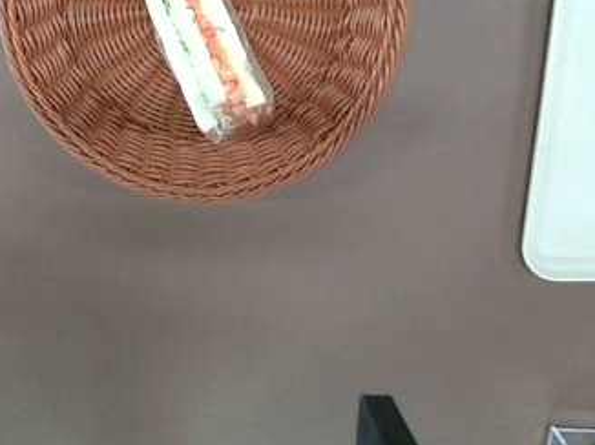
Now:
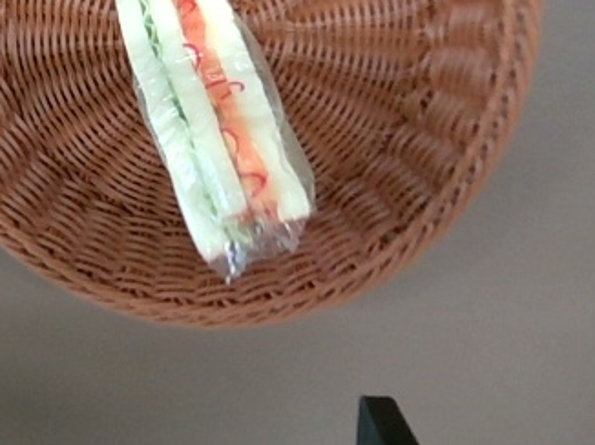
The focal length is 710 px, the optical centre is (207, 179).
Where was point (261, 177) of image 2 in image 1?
[235, 81]
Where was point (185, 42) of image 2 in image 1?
[186, 5]
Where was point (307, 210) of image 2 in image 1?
[264, 101]
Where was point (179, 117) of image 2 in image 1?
[184, 50]
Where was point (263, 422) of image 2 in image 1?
[251, 289]
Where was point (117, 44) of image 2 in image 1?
[142, 13]
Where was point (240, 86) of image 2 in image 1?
[221, 30]
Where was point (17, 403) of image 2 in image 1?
[73, 282]
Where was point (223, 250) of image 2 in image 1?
[213, 125]
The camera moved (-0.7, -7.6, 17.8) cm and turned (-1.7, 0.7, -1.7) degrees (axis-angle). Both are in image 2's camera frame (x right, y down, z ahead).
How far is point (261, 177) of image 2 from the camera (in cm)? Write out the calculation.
Match in image 1: (235, 81)
Lens distortion: small
Without the rotation = (235, 81) rotated by (1.7, -0.7, 1.7) degrees = (230, 60)
Shift in y = 60 - 177 = -117 px
Pixels from centre = 60 - 179 = -119 px
Depth = (focal length * move down - pixels from centre * move ahead) / shift = (710 * (-7.6) - (-119) * 17.8) / (-117) = (-5396 - (-2118.2)) / (-117) = -3277.8 / (-117) = 28.0 cm
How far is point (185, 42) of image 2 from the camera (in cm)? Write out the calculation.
Match in image 1: (186, 5)
Lens distortion: small
Without the rotation = (186, 5) rotated by (1.7, -0.7, 1.7) degrees = (183, -18)
Shift in y = -18 - 42 = -60 px
Pixels from centre = -18 - 179 = -197 px
Depth = (focal length * move down - pixels from centre * move ahead) / shift = (710 * (-7.6) - (-197) * 17.8) / (-60) = (-5396 - (-3506.6)) / (-60) = -1889.4 / (-60) = 31.5 cm
